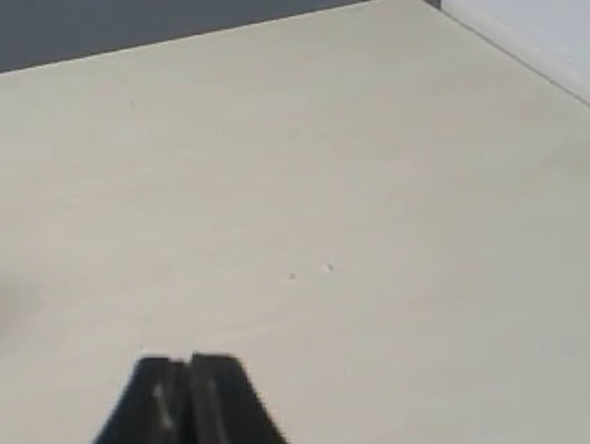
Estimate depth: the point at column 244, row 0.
97.9 centimetres
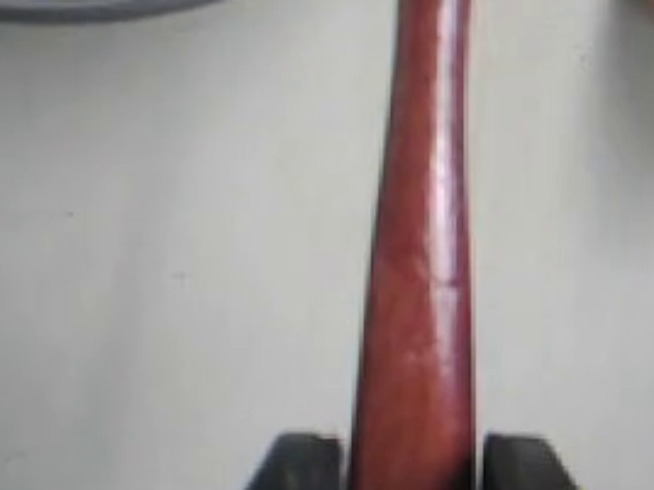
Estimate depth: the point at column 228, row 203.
26.7 centimetres
